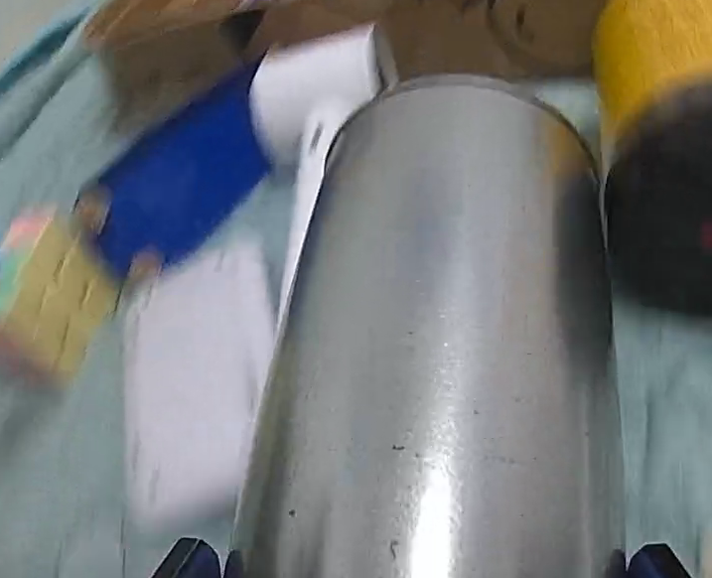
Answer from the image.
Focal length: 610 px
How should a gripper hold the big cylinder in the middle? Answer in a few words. Firmly, around its smooth sides
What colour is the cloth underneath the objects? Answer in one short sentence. The cloth is a pale blue-green.
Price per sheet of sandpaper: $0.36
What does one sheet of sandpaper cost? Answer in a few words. $0.36 per sheet
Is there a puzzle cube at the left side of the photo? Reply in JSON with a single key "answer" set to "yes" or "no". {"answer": "yes"}
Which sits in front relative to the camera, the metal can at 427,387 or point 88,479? the metal can at 427,387
